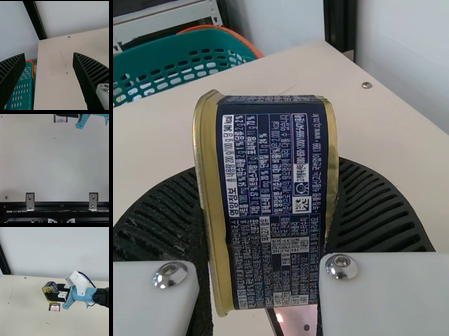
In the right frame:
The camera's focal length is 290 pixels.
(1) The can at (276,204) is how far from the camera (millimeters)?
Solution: Roughly 95 millimeters.
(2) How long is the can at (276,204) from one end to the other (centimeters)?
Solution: Roughly 7.7 centimeters.
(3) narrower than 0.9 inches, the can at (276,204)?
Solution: No.
